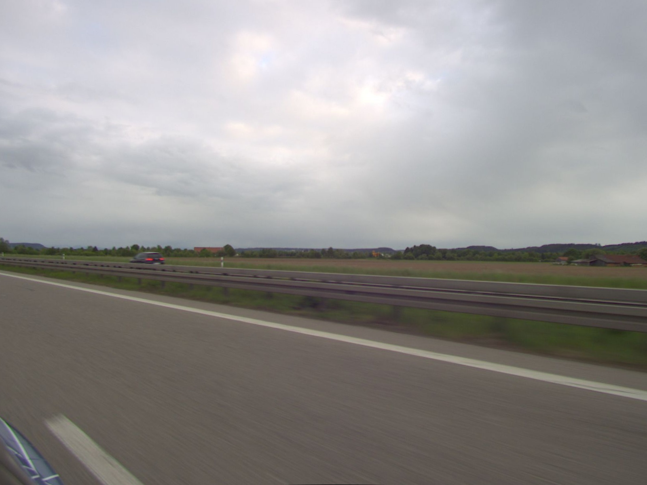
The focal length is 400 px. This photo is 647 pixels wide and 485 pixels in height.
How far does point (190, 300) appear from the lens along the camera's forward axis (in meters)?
11.9

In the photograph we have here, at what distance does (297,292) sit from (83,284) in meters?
13.4

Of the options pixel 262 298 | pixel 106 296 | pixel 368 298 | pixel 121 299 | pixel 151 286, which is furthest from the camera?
pixel 151 286

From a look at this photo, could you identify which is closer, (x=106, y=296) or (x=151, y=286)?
(x=106, y=296)

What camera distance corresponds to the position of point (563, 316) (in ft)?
18.3

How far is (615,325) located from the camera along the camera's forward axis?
515cm

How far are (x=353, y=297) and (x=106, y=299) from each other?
8.14 meters

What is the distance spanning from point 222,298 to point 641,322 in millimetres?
9329

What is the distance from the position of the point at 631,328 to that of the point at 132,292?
14.2m

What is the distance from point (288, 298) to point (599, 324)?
738 cm

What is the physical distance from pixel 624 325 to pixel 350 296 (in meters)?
4.63

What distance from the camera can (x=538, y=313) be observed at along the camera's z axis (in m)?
5.82

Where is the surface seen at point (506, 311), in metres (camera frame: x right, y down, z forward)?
(2.84, 1.03, 6.15)

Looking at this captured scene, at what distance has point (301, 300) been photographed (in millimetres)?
11353

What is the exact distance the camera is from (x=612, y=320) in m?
5.20

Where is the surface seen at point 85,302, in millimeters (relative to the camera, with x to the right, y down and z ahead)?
(-6837, 1673, 11891)

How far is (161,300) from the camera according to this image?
1202 centimetres

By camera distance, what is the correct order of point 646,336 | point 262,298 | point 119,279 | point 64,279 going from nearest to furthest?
point 646,336 → point 262,298 → point 119,279 → point 64,279

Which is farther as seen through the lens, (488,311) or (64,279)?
(64,279)

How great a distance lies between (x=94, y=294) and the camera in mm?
13996

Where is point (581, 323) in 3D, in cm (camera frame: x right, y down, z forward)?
(353, 108, 541)

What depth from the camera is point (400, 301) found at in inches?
293

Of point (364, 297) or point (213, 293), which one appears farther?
point (213, 293)
